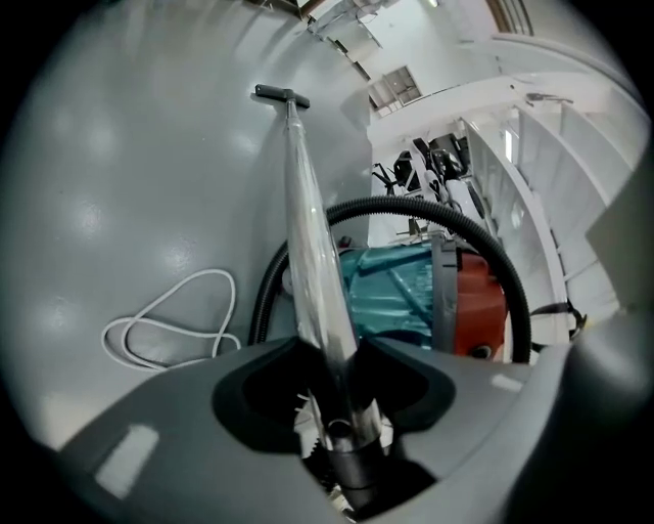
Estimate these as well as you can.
est. distance the surface at 199,160 to the surface at 454,150:
1841 mm
the surface at 213,324 camera depth:
246 mm
distance camera to the surface at 454,150:
1022 mm
